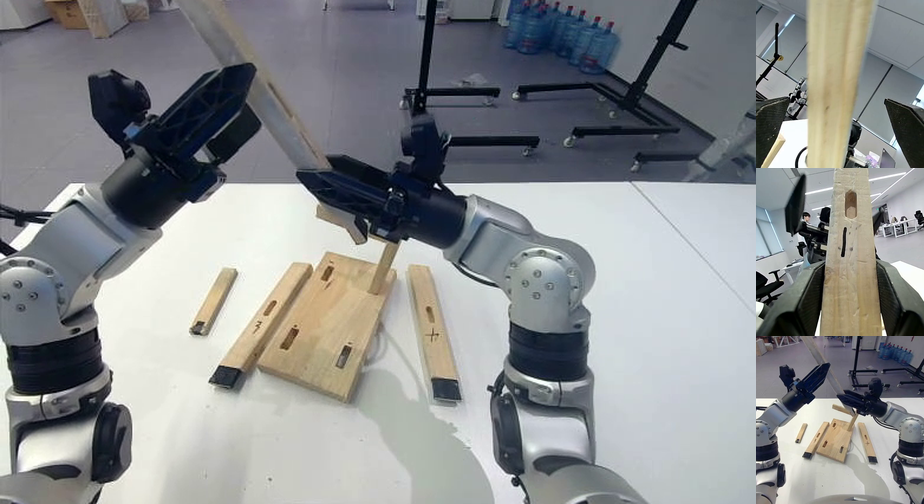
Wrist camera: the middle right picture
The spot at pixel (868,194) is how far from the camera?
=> It's 10.0 centimetres away.
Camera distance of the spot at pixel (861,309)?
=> The depth is 6.9 centimetres.
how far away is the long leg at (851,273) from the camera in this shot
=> Around 7.6 centimetres.
